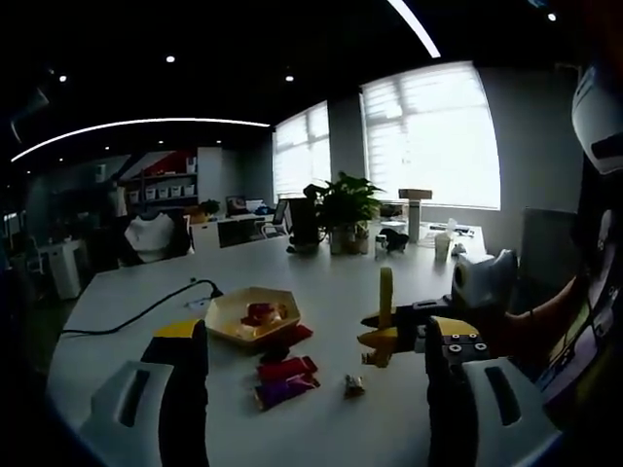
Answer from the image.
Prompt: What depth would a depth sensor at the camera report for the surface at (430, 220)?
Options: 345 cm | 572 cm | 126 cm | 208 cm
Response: 208 cm

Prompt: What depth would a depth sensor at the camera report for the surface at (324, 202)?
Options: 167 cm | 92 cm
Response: 92 cm

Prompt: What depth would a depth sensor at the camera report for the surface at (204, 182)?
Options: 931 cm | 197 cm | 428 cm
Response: 428 cm

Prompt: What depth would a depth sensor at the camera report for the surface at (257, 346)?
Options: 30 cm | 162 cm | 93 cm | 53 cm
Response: 30 cm

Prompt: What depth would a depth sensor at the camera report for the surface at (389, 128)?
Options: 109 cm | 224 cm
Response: 224 cm

